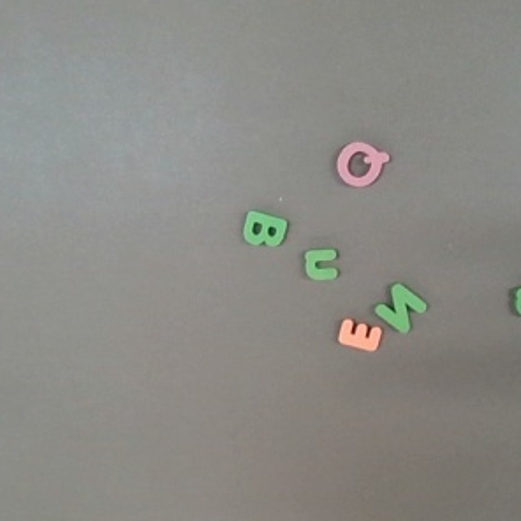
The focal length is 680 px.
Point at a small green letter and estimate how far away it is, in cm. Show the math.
Pixel: (264, 229)
Edge pixels: (245, 225), (286, 235)
Span in pixels = sqrt((286 - 245)^2 + (235 - 225)^2) = 42 px
Real span ≈ 3.3 cm
Depth = focal length * real span / span in pixels = 680 * 3.3 / 42 = 53.4 cm
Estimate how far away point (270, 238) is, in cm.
53.1
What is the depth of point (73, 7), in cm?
49.8
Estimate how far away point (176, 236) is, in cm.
53.9
